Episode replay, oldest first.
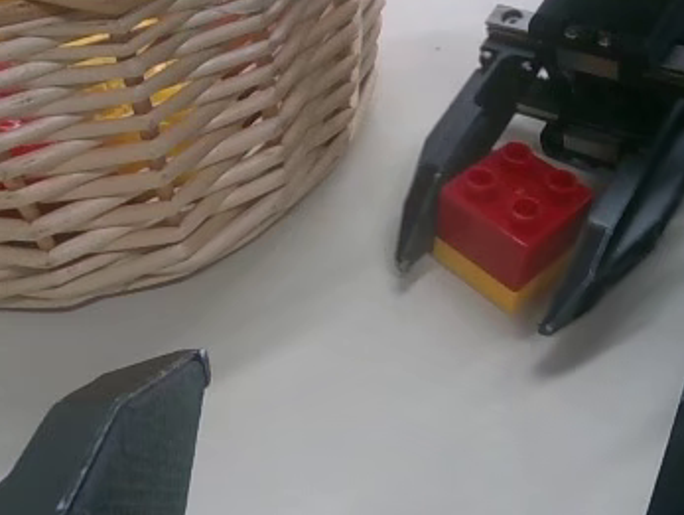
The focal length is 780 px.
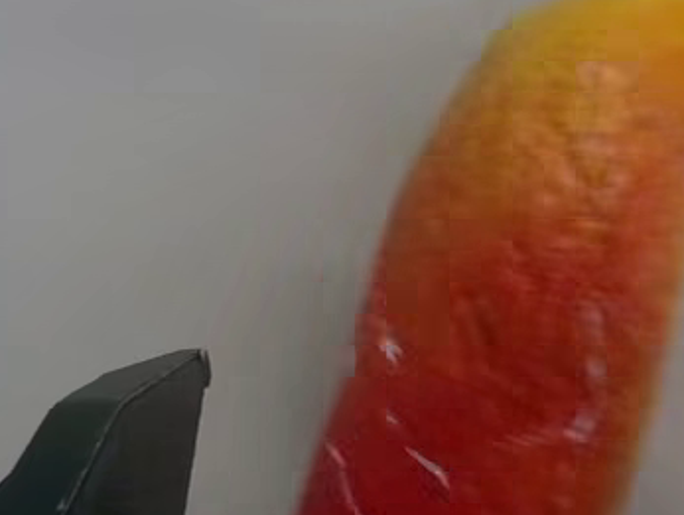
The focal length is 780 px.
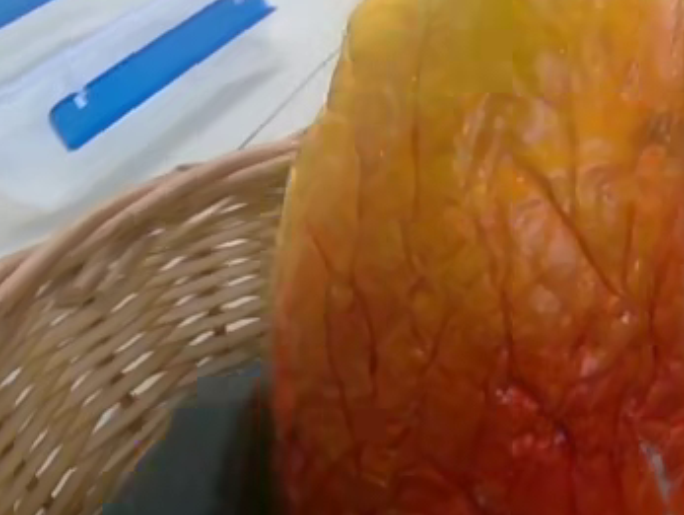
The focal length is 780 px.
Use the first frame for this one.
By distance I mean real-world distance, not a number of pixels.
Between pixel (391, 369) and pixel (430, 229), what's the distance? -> 47 millimeters
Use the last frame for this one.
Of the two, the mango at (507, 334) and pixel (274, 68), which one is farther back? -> Pixel (274, 68)
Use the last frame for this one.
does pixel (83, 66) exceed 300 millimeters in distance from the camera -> Yes
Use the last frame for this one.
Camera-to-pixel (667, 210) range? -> 64 millimeters
